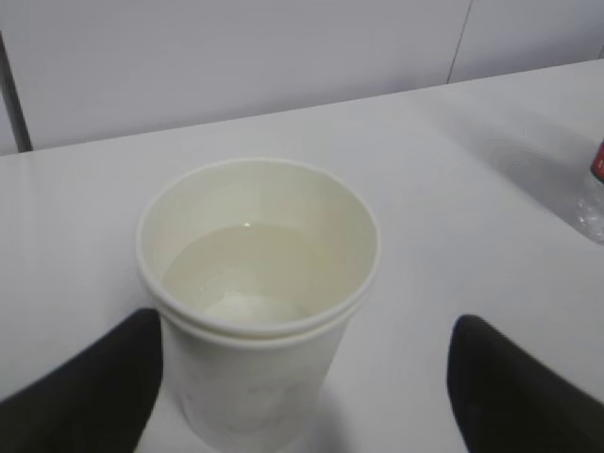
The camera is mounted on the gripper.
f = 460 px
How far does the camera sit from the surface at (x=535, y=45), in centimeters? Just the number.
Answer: 54.0
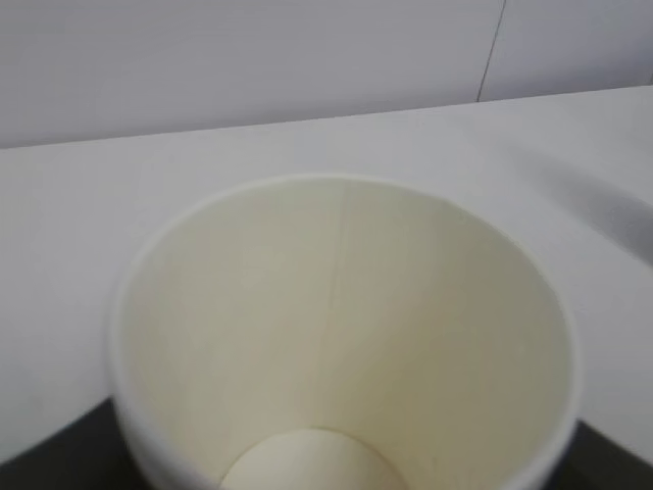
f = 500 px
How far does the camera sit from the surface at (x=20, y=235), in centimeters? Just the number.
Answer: 23.6
